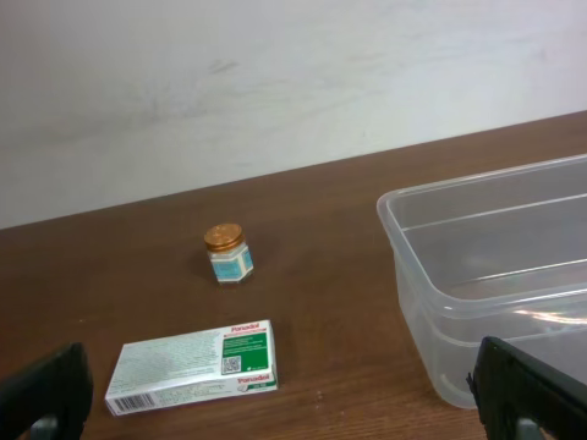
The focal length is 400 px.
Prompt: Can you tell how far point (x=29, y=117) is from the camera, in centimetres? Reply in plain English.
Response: The estimated depth of point (x=29, y=117) from the camera is 57.3 centimeters.

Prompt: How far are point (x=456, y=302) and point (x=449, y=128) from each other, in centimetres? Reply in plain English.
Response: Going straight from point (x=456, y=302) to point (x=449, y=128) covers 50.2 centimeters.

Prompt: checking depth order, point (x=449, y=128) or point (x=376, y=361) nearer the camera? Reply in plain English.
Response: Checking point (x=449, y=128) against point (x=376, y=361), the one with less depth is point (x=376, y=361).

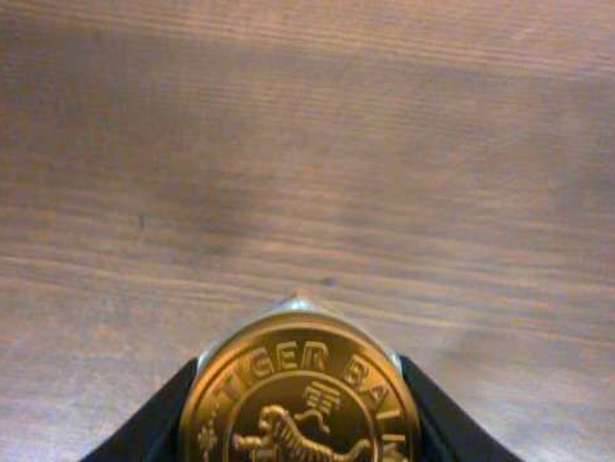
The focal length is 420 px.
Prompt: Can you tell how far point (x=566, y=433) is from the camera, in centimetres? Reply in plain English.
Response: The estimated depth of point (x=566, y=433) from the camera is 16.4 centimeters.

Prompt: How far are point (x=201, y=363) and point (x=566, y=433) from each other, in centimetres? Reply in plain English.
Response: Going straight from point (x=201, y=363) to point (x=566, y=433) covers 15.8 centimeters.

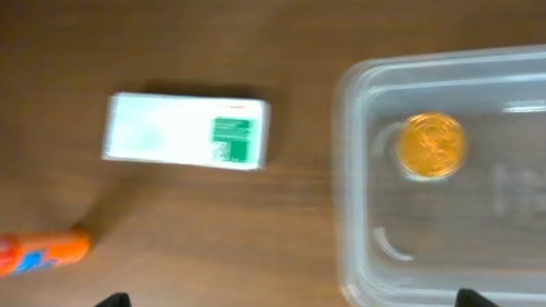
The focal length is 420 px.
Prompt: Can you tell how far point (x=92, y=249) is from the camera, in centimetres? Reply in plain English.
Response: The estimated depth of point (x=92, y=249) from the camera is 36.4 centimeters.

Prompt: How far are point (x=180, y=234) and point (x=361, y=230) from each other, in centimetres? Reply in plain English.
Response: Going straight from point (x=180, y=234) to point (x=361, y=230) covers 14.6 centimeters.

